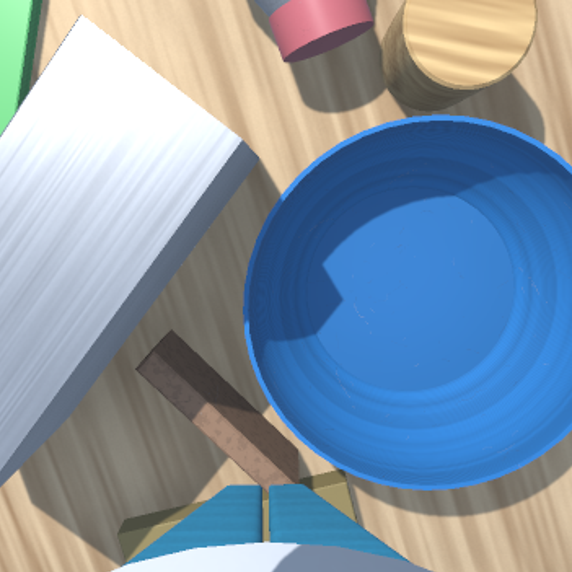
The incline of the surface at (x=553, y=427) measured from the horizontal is 80 deg.
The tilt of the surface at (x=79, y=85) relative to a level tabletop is 0 deg.
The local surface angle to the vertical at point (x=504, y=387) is 31 deg.
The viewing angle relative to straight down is 7 deg.
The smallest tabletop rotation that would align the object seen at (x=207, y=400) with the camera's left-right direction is 44 deg.
